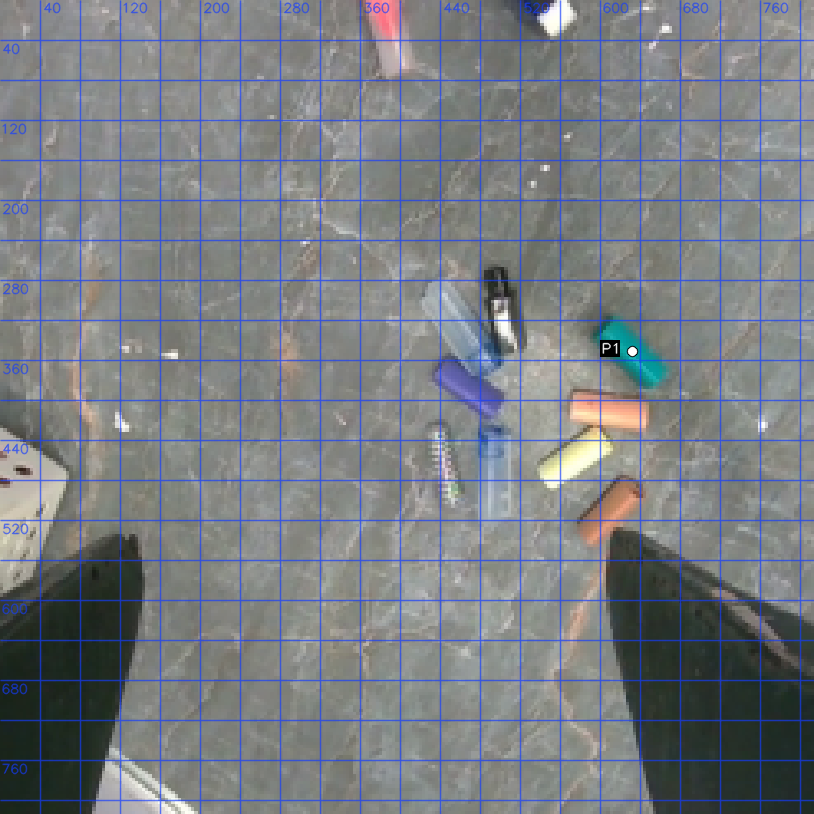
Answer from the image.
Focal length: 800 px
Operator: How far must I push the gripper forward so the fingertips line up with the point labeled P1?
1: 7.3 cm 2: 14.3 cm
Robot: 2: 14.3 cm
